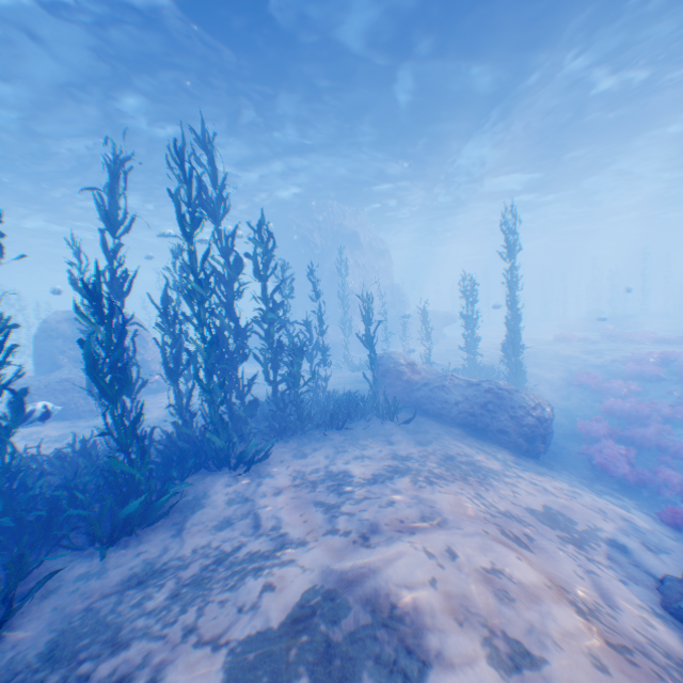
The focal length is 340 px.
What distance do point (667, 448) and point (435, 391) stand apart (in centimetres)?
741

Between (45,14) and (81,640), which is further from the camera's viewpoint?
(45,14)

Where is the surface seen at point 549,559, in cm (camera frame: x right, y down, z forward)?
(266, 280, 438)

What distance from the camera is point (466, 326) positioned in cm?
1755

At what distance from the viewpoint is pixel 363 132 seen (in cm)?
1783

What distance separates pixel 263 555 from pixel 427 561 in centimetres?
214

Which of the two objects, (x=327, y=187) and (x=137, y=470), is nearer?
(x=137, y=470)

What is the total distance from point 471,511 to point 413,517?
45.6 inches

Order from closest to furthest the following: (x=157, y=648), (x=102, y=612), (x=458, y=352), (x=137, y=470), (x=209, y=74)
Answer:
1. (x=157, y=648)
2. (x=102, y=612)
3. (x=137, y=470)
4. (x=209, y=74)
5. (x=458, y=352)

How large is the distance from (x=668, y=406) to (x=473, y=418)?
28.0 ft

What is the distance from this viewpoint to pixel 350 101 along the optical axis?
15.1 meters

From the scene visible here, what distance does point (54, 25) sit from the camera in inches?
401

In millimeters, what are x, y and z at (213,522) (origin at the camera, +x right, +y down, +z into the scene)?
(-2239, 3176, 5996)

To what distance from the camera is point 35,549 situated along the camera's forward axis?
5625 millimetres

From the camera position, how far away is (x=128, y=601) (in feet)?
13.6

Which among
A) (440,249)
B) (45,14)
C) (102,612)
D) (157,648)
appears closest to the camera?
(157,648)

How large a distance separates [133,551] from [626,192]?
147 ft

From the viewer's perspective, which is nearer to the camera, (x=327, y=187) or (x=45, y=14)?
(x=45, y=14)

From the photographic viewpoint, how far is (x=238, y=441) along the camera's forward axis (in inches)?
352

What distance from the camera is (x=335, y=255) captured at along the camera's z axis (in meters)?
28.3

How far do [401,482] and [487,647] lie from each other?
3.54 m

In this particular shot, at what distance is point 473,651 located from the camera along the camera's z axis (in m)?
2.54

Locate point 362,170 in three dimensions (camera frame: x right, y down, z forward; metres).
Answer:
(1.37, -11.32, 22.56)
